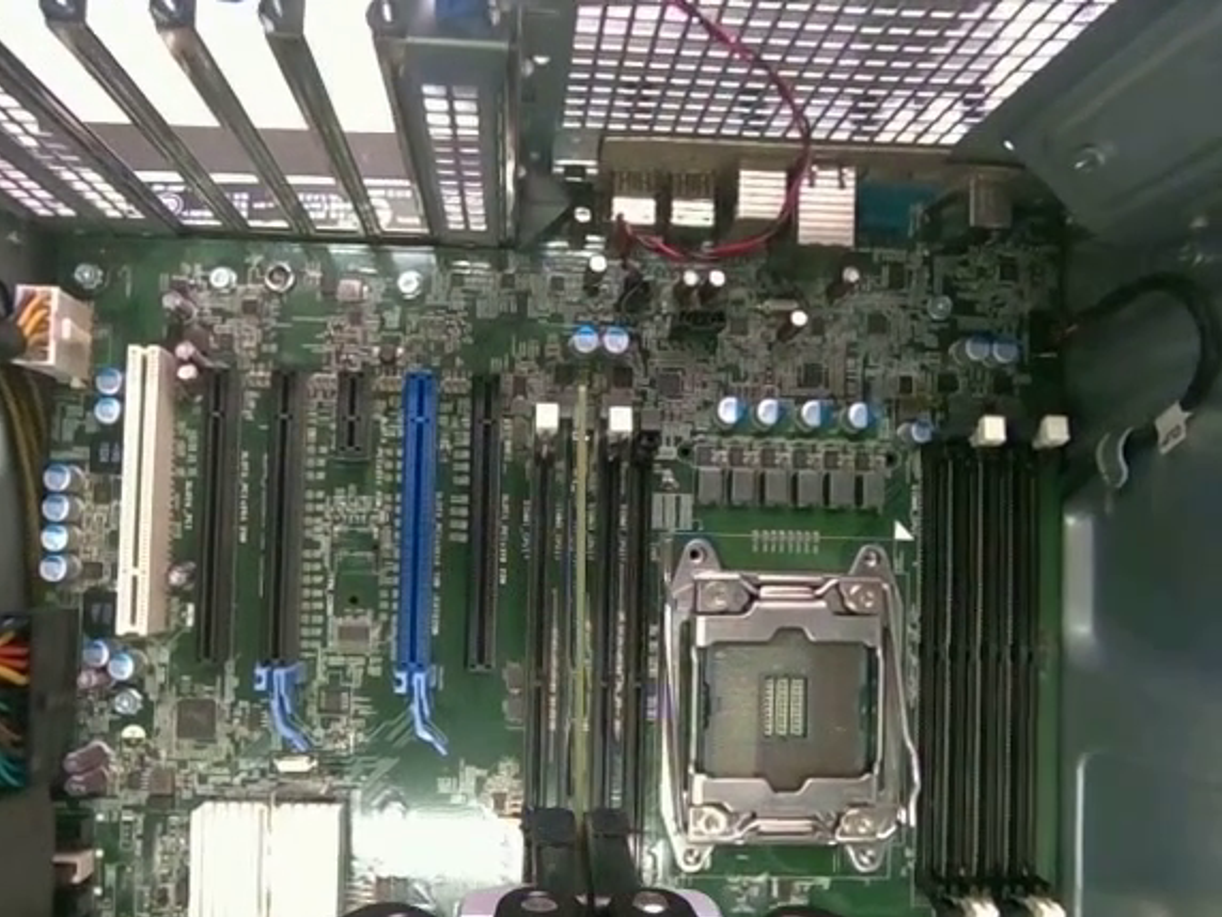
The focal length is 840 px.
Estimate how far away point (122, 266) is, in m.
0.263
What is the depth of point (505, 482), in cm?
26.5
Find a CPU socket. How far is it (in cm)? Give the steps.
Position in the image: (787, 742)
Endpoints: (788, 573), (788, 841)
Apparent size = 841 - 573 = 268 px
True size ≈ 8.3 cm
Distance = focal length * true size / apparent size = 840 * 8.3 / 268 = 26.0 cm
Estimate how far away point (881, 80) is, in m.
0.203
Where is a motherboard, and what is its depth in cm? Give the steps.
Position in the image: (441, 544)
Endpoints: (84, 630), (1053, 615)
Apparent size = sqrt((1053 - 84)^2 + (630 - 615)^2) = 969 px
True size ≈ 30.5 cm
Distance = focal length * true size / apparent size = 840 * 30.5 / 969 = 26.4 cm
